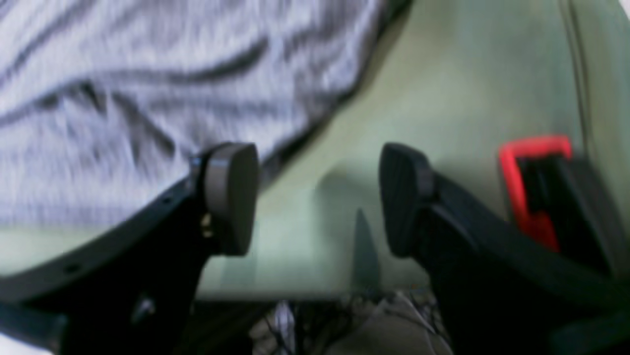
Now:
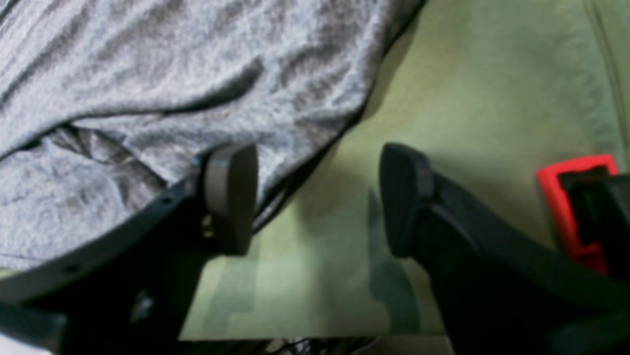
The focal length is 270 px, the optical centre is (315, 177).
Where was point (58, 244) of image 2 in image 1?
[68, 184]
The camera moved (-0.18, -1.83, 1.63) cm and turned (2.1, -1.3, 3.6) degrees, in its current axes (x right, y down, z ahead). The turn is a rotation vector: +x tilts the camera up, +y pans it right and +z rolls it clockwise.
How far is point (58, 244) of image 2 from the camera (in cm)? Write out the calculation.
Match in image 1: (68, 184)
Lens distortion: small
Corrected for the turn = (68, 184) rotated by (-2.1, 1.3, -3.6) degrees = (80, 209)
Parallax in y = 209 - 244 = -35 px
Pixels from centre = 209 - 177 = 32 px
Depth = (focal length * move down - pixels from centre * move ahead) / parallax = (270 * (-1.83) - 32 * 1.63) / (-35) = (-494.1 - 52.16) / (-35) = -546.26 / (-35) = 15.6 cm
